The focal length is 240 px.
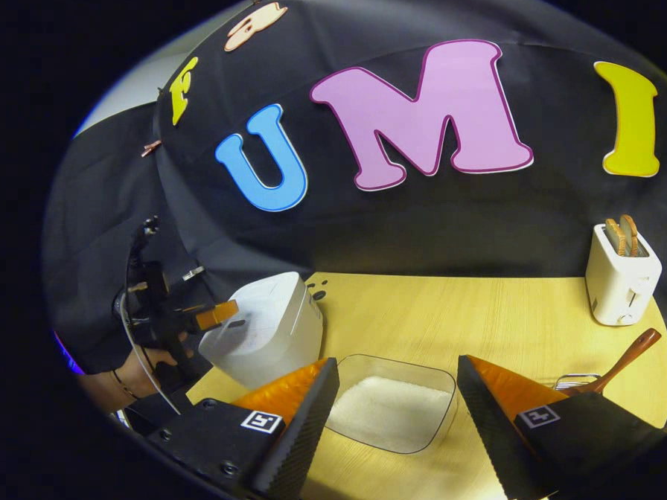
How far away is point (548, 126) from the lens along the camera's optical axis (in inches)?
9.02

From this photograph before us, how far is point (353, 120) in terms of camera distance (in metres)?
0.402

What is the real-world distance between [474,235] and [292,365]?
1.720 feet

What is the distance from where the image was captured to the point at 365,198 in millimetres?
537

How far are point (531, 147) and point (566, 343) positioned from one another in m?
0.458

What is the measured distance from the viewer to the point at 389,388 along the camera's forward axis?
37.8cm

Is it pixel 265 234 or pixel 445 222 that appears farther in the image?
pixel 265 234

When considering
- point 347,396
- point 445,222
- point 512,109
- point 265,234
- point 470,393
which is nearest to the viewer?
point 470,393

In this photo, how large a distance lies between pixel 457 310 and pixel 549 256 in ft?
0.970

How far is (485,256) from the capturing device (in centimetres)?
51.0

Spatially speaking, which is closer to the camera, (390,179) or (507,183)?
(507,183)

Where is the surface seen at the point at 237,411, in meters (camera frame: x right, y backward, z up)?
(-0.047, -0.074, -0.075)

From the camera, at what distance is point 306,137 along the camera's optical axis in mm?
478

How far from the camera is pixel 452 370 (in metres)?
0.378

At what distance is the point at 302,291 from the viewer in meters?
0.573

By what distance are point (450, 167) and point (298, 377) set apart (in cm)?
45.5

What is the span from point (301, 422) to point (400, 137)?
0.473 metres

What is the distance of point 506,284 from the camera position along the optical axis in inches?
20.13

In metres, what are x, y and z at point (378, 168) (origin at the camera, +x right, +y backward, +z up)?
(0.086, -0.464, 0.194)

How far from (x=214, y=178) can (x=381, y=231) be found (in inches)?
23.42

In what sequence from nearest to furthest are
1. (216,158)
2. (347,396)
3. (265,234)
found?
(347,396), (216,158), (265,234)

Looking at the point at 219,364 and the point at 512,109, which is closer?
the point at 512,109

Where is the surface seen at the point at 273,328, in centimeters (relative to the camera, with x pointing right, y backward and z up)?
(-12.1, -42.5, -16.6)
